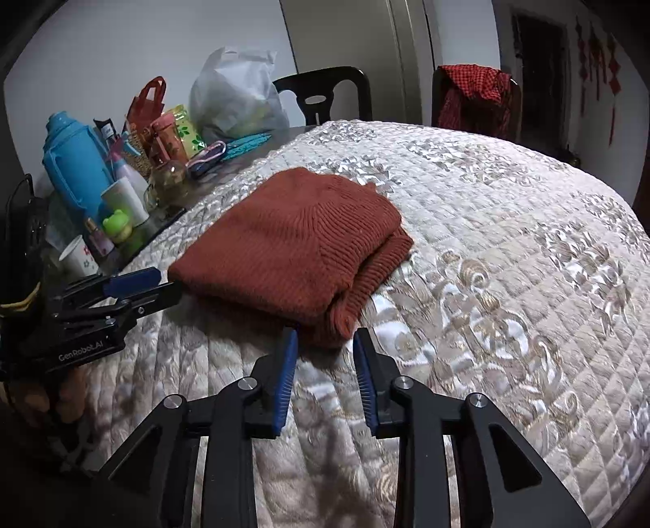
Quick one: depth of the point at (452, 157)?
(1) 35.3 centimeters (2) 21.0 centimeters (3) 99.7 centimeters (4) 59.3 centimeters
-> (1) 35.3 centimeters
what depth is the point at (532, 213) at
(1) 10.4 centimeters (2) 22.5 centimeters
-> (2) 22.5 centimeters
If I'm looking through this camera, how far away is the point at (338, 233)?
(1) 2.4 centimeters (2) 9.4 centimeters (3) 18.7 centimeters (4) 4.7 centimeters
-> (3) 18.7 centimeters
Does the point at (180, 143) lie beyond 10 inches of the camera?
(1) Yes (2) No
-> (1) Yes
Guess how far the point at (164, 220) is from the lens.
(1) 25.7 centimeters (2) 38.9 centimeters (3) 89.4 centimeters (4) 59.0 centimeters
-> (2) 38.9 centimeters
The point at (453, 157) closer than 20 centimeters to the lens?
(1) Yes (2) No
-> (2) No
